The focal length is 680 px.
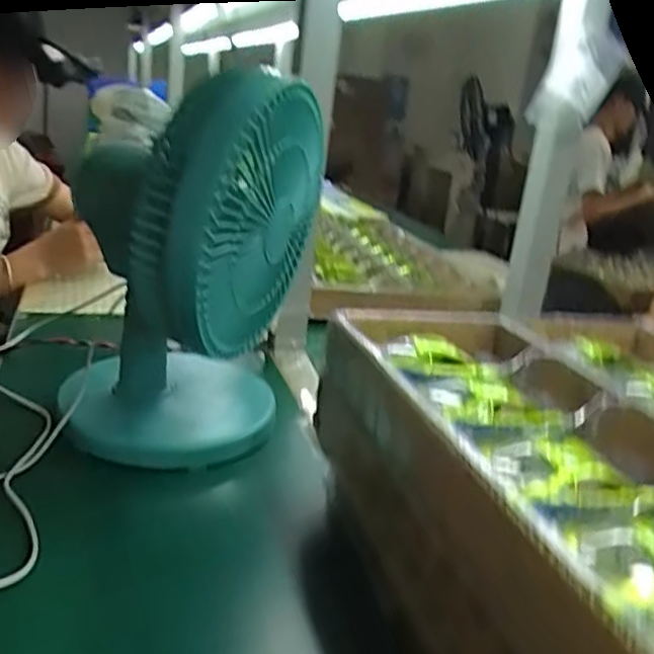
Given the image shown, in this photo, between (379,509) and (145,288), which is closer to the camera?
(379,509)

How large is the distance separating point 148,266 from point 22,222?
965 millimetres

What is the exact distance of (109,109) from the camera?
200.8cm

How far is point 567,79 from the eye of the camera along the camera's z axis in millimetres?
848

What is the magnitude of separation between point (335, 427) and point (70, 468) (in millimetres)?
213

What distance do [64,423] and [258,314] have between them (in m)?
0.186

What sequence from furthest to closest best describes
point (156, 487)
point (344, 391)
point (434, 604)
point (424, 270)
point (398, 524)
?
point (424, 270) > point (156, 487) > point (344, 391) > point (398, 524) > point (434, 604)

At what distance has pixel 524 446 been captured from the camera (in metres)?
0.368

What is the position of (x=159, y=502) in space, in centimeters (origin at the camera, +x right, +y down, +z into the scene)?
(-13.3, 13.9, 53.6)

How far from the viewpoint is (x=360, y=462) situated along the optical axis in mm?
461

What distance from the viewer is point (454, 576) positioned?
12.95 inches

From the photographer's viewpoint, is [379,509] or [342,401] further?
[342,401]

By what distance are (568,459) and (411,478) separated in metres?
0.083

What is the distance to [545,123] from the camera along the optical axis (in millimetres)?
885

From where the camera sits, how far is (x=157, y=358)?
2.029 feet

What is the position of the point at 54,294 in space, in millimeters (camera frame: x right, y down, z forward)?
(-375, -45, 928)

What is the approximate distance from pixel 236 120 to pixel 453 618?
0.346 m

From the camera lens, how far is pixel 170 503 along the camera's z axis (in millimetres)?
541

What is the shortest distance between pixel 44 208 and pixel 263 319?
829 mm

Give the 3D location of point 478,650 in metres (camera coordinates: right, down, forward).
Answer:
(0.067, 0.143, 0.299)

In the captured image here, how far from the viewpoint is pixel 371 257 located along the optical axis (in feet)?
3.798

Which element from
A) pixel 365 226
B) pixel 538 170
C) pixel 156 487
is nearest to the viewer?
pixel 156 487

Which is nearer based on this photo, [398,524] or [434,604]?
[434,604]
